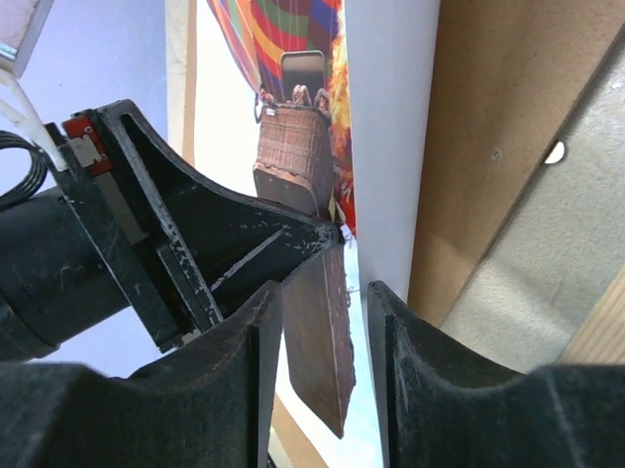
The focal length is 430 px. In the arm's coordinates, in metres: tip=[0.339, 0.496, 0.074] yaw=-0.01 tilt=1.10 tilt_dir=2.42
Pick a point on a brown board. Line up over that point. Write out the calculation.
Brown board: at (520, 49)
Spot straight below the gripper: (432, 261)
Gap right in the image ≈ 0.031 m
Gap up in the image ≈ 0.076 m
Image right, in the arm's axes = (cos(yaw), sin(yaw)) = (cos(-0.01), sin(-0.01)) = (1.000, -0.010)
Image up, in the arm's axes = (-sin(yaw), cos(yaw)) = (0.010, 1.000)
Move = gap right · image right + gap up · image up = 0.031 · (1.000, -0.010) + 0.076 · (0.010, 1.000) = (0.032, 0.076) m
Goal = tip + move = (0.339, 0.496) + (0.032, 0.076) = (0.371, 0.572) m
Length of the move = √(0.032² + 0.076²) = 0.082 m
Lined up to begin with (within 0.02 m)? 0.082 ≥ 0.02, so no
